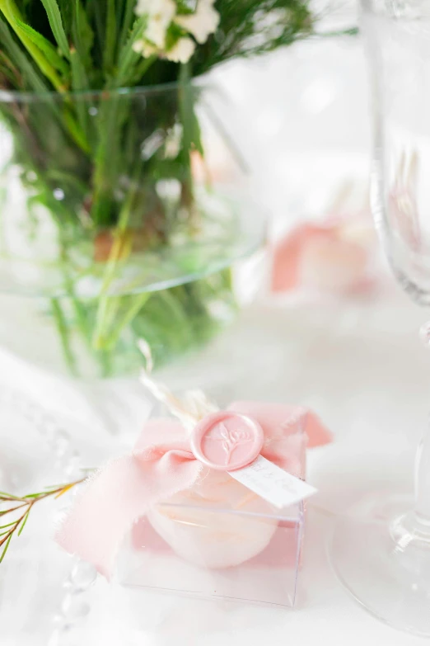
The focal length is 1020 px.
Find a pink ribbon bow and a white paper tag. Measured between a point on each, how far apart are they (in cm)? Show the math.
Pink ribbon bow: at (170, 476), depth ≈ 34.3 cm
White paper tag: at (273, 483), depth ≈ 33.1 cm
Offset in the image plane ≈ 3.4 cm
Depth offset = 34.3 − 33.1 = 1.2 cm
Distance = √(offset in the image plane² + depth offset²) = √(3.4² + 1.2²) = 3.6 cm
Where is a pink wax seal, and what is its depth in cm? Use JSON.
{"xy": [227, 440], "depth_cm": 34.7}
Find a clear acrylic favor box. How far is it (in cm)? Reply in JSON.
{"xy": [222, 537], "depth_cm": 34.4}
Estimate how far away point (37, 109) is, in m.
0.422
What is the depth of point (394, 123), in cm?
37.6
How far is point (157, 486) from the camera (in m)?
0.341
